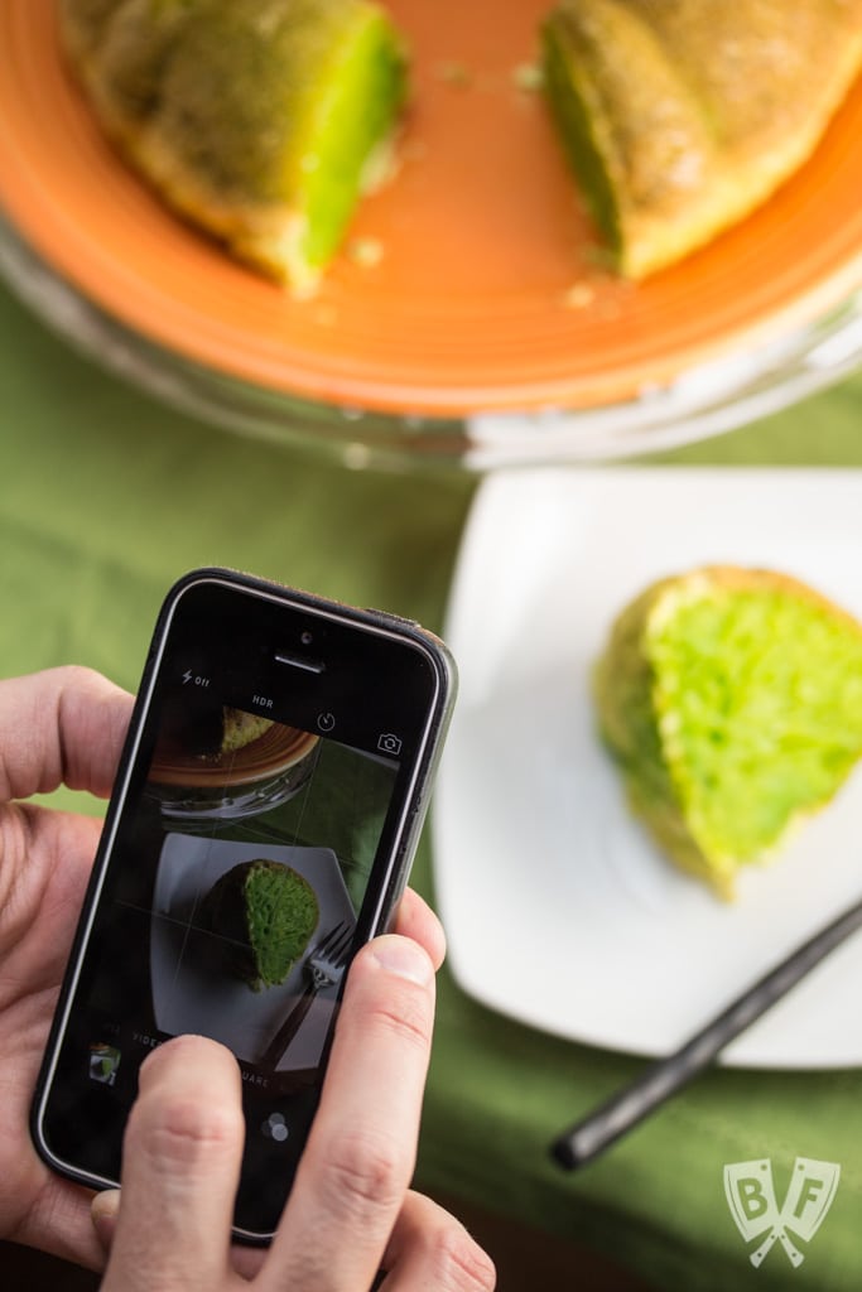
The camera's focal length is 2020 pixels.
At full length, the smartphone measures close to 12.5 centimetres.
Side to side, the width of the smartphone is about 6.1 centimetres.
